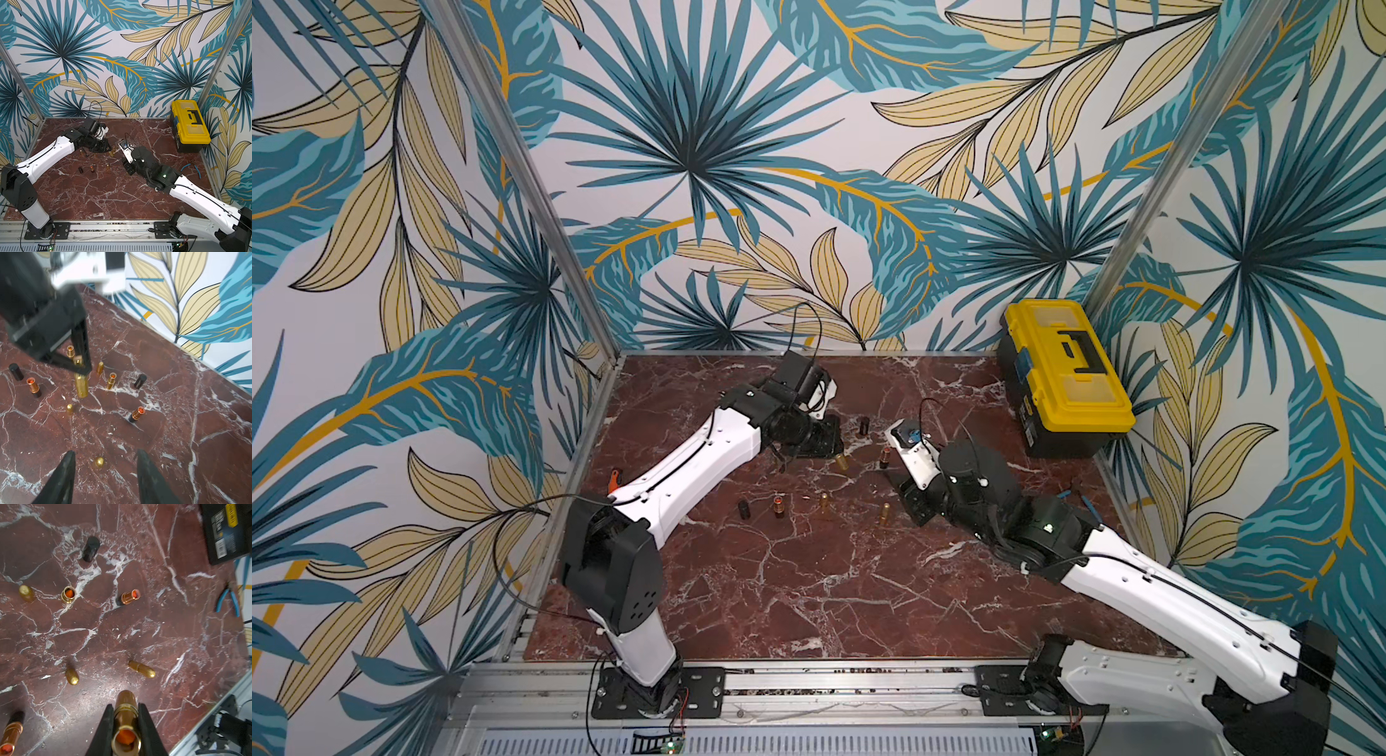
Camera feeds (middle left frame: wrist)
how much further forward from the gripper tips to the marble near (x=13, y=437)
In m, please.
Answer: Approximately 0.160 metres
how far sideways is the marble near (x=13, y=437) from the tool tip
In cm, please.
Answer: Left by 19.9 centimetres
